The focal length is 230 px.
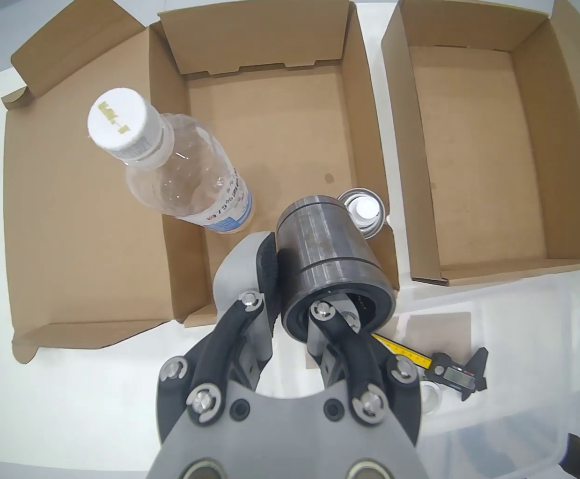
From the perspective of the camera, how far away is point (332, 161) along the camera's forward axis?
285 millimetres

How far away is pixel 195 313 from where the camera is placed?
21.7 cm

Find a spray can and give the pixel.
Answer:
[363,211]

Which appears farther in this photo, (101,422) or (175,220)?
(101,422)

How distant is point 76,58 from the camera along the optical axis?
24.2cm

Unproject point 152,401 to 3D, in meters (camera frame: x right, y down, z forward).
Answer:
(-0.174, 0.204, 0.259)

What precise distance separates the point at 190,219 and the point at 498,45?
46.6 centimetres

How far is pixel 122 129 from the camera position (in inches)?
3.79

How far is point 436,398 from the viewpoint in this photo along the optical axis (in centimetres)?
25.6

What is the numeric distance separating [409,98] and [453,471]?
1.575 feet

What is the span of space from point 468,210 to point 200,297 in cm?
35.1

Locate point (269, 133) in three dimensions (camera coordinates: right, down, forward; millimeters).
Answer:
(-26, -134, 287)

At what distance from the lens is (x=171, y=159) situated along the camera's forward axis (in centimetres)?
12.3

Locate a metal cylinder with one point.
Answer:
[326,247]

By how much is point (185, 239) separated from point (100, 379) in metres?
0.225

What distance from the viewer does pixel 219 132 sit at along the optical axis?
28.6 centimetres

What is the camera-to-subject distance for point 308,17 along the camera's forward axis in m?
0.241

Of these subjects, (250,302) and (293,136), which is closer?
(250,302)
